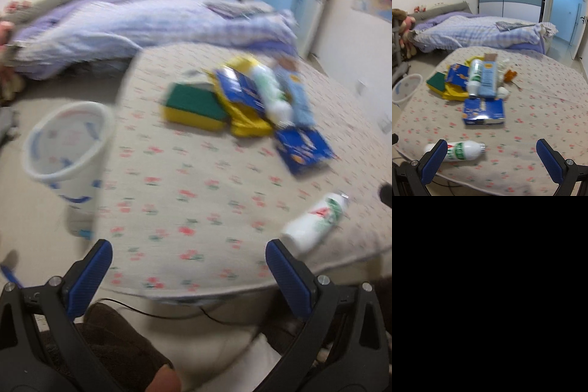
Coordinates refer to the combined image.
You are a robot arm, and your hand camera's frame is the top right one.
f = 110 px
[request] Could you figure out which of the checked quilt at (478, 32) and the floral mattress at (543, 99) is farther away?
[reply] The checked quilt is further away.
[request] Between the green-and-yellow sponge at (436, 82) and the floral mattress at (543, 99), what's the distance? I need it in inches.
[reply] I get 13.0 inches.
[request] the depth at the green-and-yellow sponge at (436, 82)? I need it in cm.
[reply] 28.1 centimeters from the camera.
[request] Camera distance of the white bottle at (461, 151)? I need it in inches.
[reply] Somewhere near 6.5 inches.
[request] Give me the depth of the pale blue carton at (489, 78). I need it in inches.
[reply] Roughly 9.5 inches.
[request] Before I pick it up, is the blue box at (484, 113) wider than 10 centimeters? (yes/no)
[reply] no
